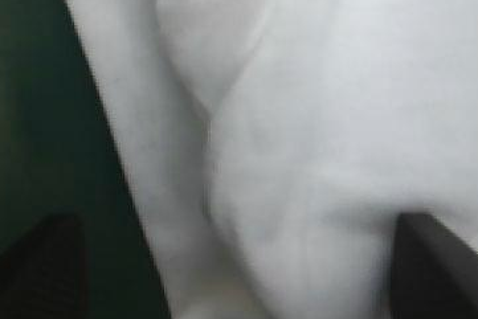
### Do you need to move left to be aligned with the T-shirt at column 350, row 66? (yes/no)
No.

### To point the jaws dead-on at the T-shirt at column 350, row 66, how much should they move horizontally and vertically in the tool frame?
0.7 inches right / 1.4 inches up.

